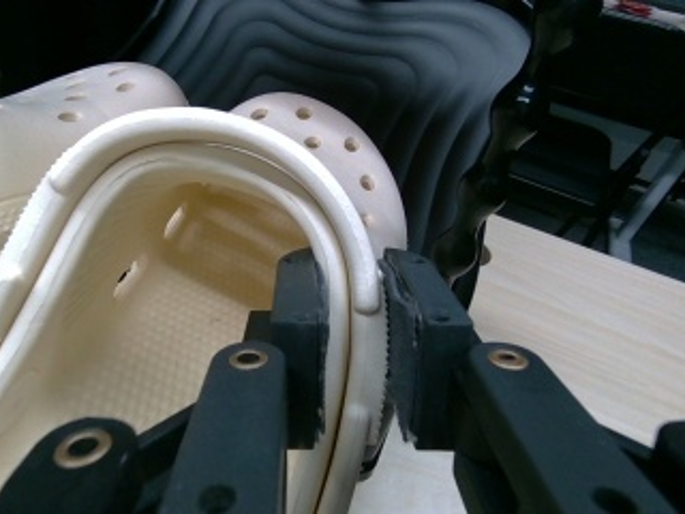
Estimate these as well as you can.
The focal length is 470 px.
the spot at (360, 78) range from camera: 30.7 cm.
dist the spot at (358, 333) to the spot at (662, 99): 118.5 cm.
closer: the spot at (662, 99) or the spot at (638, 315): The spot at (638, 315).
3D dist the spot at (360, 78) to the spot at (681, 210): 220.6 cm.
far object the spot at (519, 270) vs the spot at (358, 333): The spot at (519, 270).
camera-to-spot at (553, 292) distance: 45.6 cm.
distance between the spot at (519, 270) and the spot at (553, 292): 3.6 cm.
